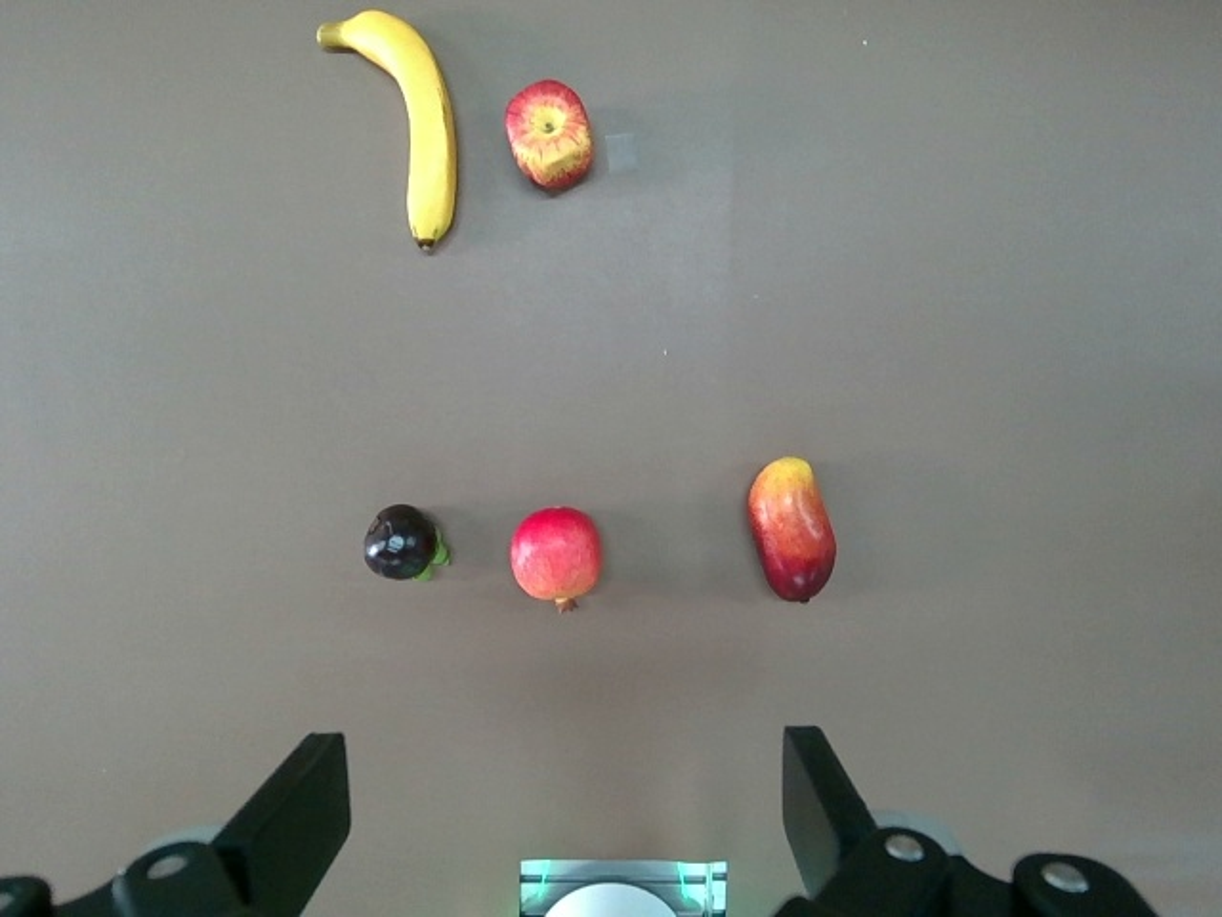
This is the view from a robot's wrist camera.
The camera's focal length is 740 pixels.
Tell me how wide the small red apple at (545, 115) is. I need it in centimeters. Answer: Just about 6.1cm.
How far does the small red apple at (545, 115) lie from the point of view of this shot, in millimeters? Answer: Somewhere near 548mm.
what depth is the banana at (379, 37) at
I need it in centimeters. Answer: The banana at (379, 37) sits about 57.0cm away.
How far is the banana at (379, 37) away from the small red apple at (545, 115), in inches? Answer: Best guess: 6.0in.
